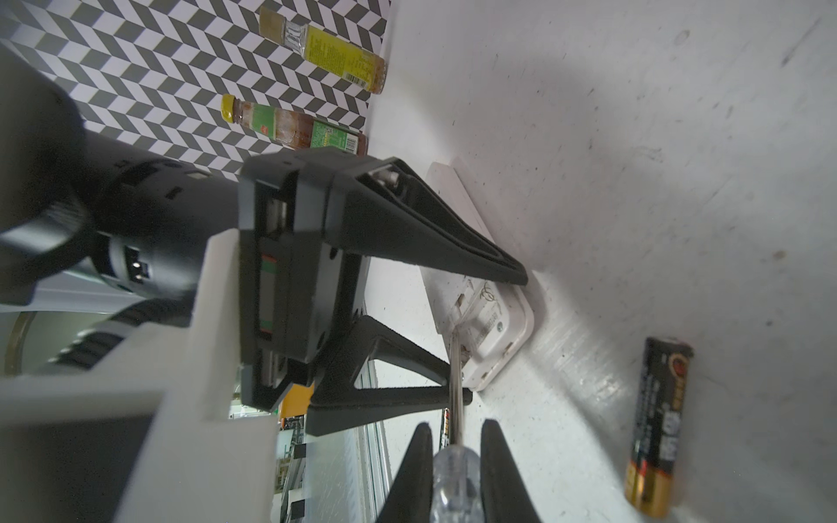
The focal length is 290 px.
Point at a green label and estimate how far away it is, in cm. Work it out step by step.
Position in the image: (327, 135)
Opposite edges: (312, 134), (357, 140)
Size in the image = sqrt((357 - 312)^2 + (140 - 134)^2) = 45 px
Actual size: about 7.0 cm
Distance = focal length * actual size / size in the image = 290 * 7.0 / 45 = 45.1 cm
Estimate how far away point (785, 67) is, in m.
0.07
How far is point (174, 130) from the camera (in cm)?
56.0
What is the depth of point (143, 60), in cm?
48.8
